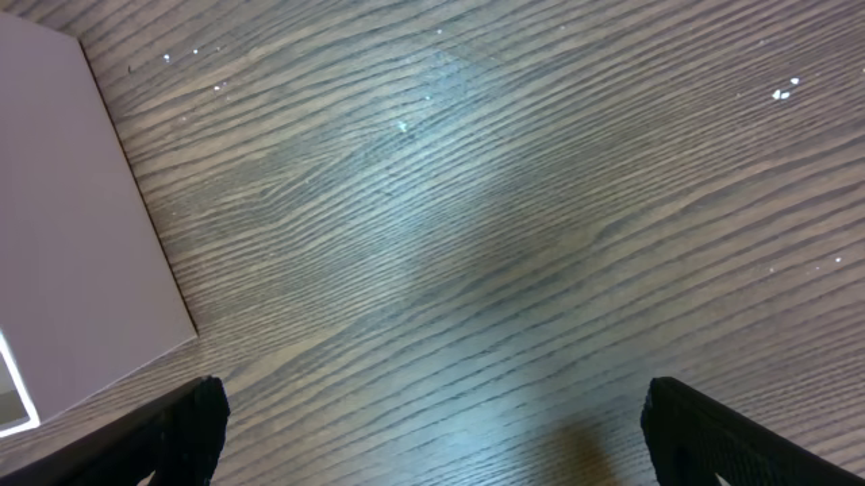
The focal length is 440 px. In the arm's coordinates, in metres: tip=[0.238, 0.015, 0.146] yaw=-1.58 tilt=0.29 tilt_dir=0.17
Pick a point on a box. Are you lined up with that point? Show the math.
Box: at (95, 316)
Going straight down, the gripper lands at: (444, 264)
Gap right in the picture ≈ -0.160 m
Gap up in the picture ≈ -0.015 m
Picture right, in the arm's axes = (cos(yaw), sin(yaw)) = (cos(-1.58), sin(-1.58)) = (-0.009, -1.000)
Picture up, in the arm's axes = (-sin(yaw), cos(yaw)) = (1.000, -0.009)
Move = gap right × picture right + gap up × picture up = -0.160 × (-0.009, -1.000) + (-0.015) × (1.000, -0.009) = (-0.014, 0.160) m
Target = tip + move = (0.238, 0.015) + (-0.014, 0.160) = (0.224, 0.175) m
Distance to move = √((-0.014)² + 0.160²) = 0.161 m
Lined up (within 0.02 m)? 0.161 ≥ 0.02, so no
